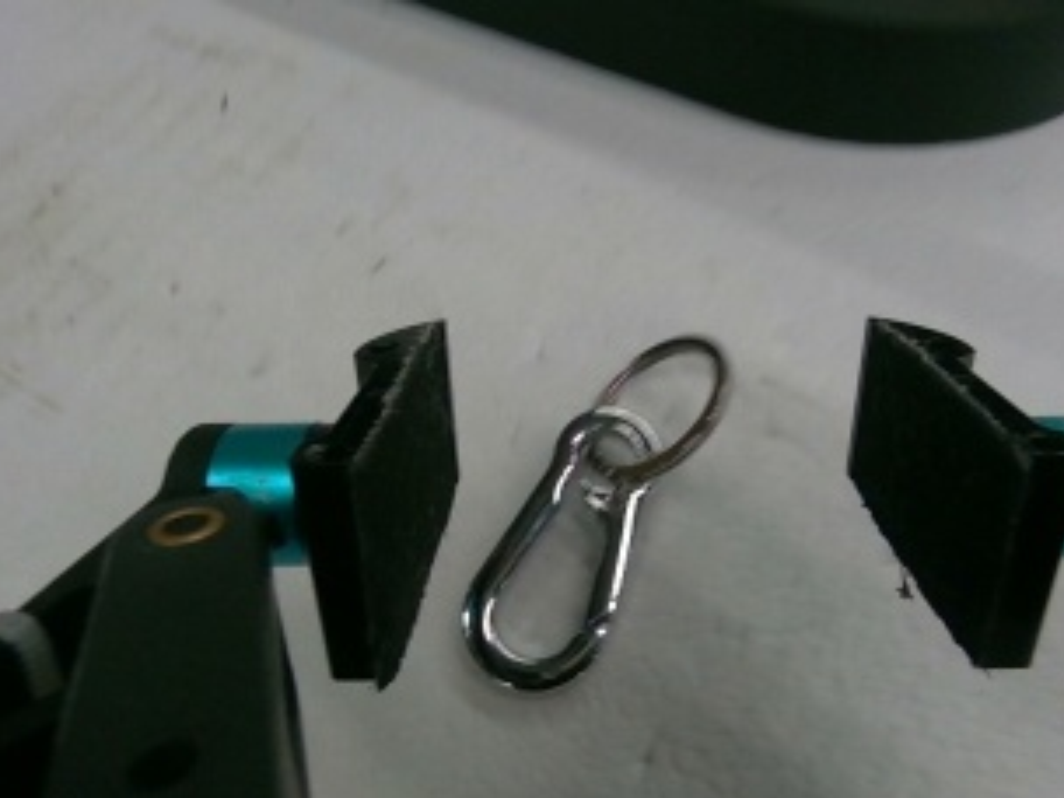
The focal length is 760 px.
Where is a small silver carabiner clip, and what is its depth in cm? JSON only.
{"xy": [530, 673], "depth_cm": 11.8}
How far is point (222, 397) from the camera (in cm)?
14.8
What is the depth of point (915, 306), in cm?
14.9
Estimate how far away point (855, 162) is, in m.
0.168
